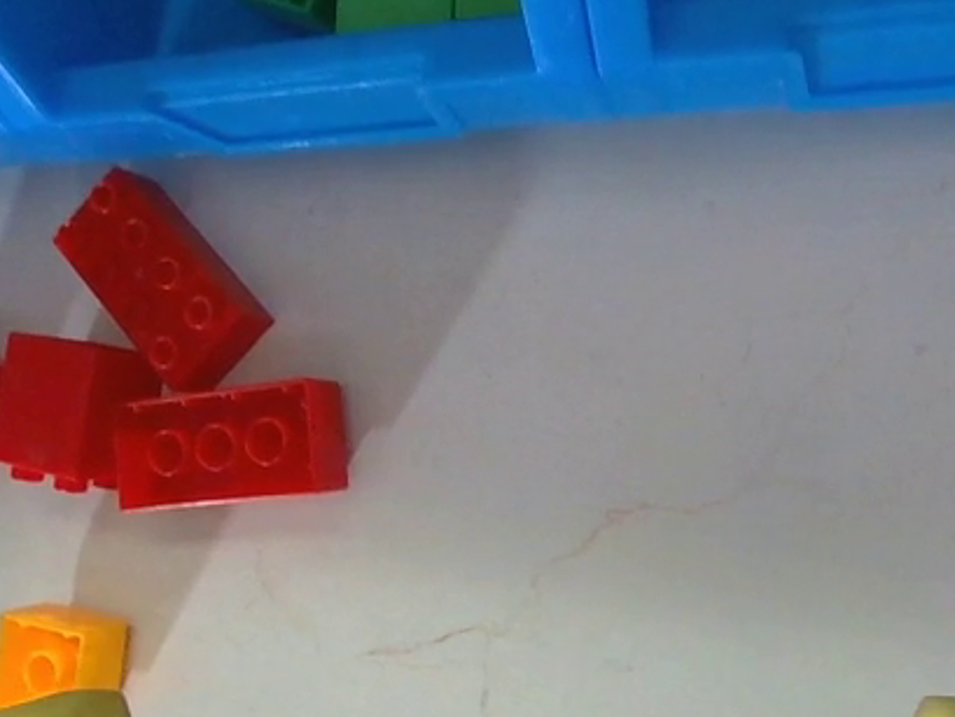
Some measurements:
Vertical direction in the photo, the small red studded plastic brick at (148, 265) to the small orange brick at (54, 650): down.
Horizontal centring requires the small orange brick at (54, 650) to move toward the right.
